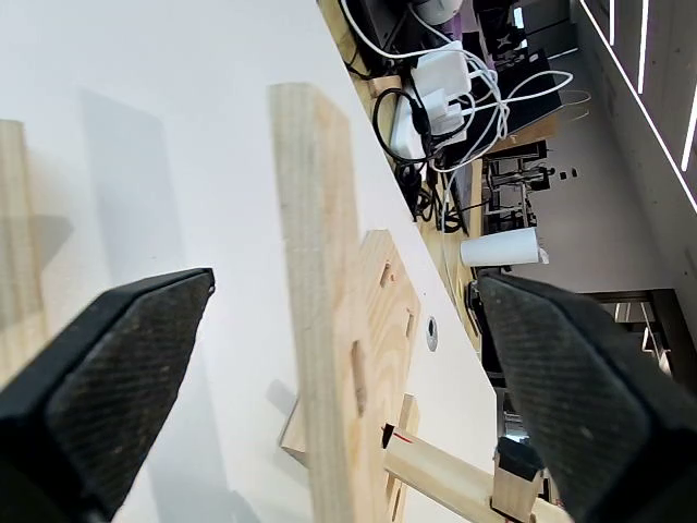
Length of the straight line joining the spot at pixel (x=81, y=22) and the spot at pixel (x=155, y=227)? (in cm)
9.8 centimeters
I need to know which of the spot at pixel (x=573, y=316) and the spot at pixel (x=155, y=227) is farther from the camera.
the spot at pixel (x=155, y=227)
Which of the spot at pixel (x=81, y=22) and the spot at pixel (x=401, y=272) is the camera farther from?
the spot at pixel (x=401, y=272)
How much larger is the depth of the spot at pixel (x=168, y=95) than that of the spot at pixel (x=46, y=162)? (in cm)
5.0 centimeters
Estimate the real-world distance between the spot at pixel (x=46, y=162) and the spot at pixel (x=573, y=316). (in cm)
18.7 centimeters
What is the distance between the camera and the spot at pixel (x=48, y=194)? (in cm)
13.4 centimeters
Q: distance between the spot at pixel (x=48, y=194) and the spot at pixel (x=401, y=272)? (in cm)
32.6 centimeters
